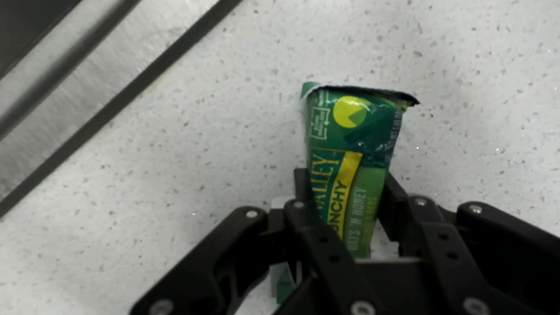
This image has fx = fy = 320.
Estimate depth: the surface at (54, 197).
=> 18.0 cm
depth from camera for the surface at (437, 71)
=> 16.1 cm
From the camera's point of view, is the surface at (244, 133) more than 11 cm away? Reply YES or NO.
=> YES
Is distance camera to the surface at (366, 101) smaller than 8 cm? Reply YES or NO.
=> NO
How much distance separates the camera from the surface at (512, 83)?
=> 16.2 cm
